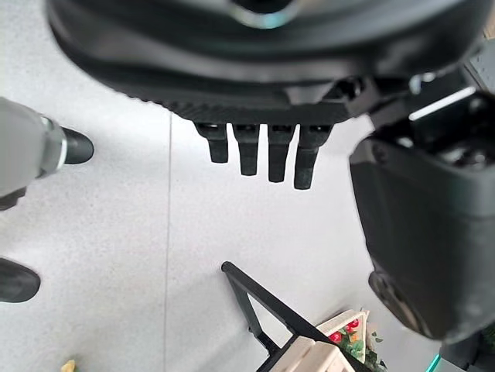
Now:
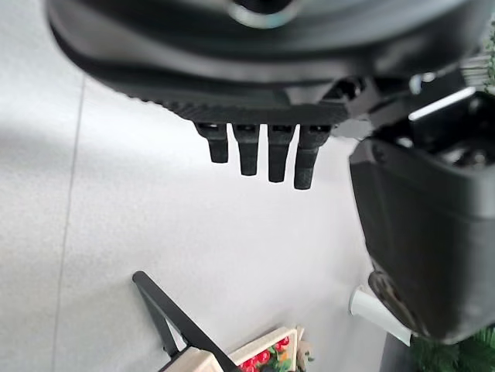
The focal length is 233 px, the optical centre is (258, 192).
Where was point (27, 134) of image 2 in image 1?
[131, 146]
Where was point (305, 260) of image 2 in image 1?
hidden
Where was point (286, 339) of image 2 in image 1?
[355, 321]
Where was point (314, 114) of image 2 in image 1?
on the gripper
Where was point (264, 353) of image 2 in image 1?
[336, 334]
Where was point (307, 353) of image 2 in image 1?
[374, 334]
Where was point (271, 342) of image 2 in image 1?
[342, 324]
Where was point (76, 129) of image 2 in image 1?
[168, 136]
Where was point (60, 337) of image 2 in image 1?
[170, 323]
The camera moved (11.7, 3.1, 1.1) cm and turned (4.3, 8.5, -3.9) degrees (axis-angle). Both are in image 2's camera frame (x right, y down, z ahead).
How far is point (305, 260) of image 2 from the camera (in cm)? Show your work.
Match in image 1: hidden, so can't triangulate
Estimated depth ≈ 128.2 cm
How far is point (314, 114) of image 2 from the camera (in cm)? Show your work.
Match in image 1: it moves with the camera, so can't triangulate
Estimated depth ≈ 7.7 cm
